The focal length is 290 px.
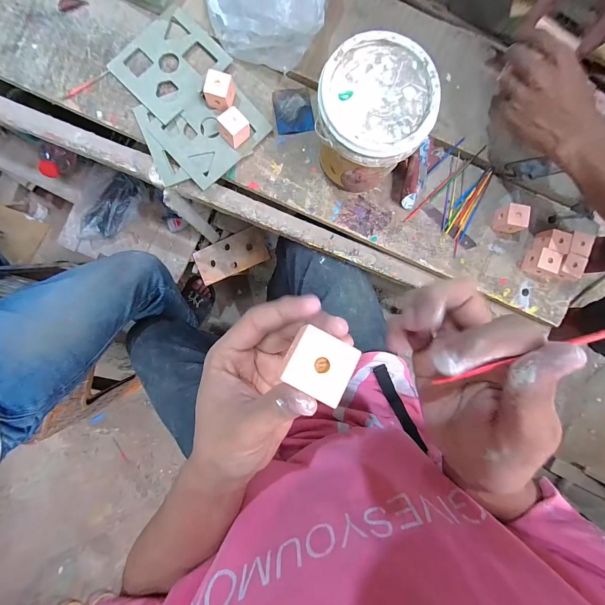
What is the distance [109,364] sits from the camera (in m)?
1.060

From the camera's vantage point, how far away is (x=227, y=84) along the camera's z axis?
382 mm

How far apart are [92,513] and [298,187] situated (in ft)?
4.604

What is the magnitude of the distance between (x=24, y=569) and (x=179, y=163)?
5.299 feet

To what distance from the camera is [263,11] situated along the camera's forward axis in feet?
1.115

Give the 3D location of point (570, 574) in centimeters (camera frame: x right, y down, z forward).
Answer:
(17.9, 18.1, 19.0)

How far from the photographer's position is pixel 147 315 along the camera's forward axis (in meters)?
0.581

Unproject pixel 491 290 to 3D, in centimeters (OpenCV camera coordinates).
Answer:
(28.7, -1.8, 43.4)

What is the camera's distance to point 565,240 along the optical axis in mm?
411

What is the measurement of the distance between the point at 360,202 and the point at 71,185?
761 millimetres

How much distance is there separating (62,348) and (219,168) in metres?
0.384

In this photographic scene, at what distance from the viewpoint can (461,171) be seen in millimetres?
436

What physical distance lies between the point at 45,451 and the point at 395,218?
1424 millimetres

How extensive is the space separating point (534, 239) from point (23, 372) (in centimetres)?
79.6

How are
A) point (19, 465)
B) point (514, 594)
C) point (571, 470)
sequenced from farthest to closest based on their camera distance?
point (571, 470)
point (19, 465)
point (514, 594)

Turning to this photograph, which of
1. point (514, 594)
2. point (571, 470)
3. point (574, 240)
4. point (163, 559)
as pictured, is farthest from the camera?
point (571, 470)

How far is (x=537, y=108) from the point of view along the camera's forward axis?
33.6 centimetres

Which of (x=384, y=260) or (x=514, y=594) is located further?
(x=384, y=260)

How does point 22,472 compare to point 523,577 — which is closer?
point 523,577

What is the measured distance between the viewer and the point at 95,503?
1077 mm

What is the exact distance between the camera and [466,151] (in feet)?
1.409

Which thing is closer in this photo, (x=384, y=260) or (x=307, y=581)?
(x=307, y=581)

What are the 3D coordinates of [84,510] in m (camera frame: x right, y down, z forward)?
(-0.818, 0.781, 1.073)
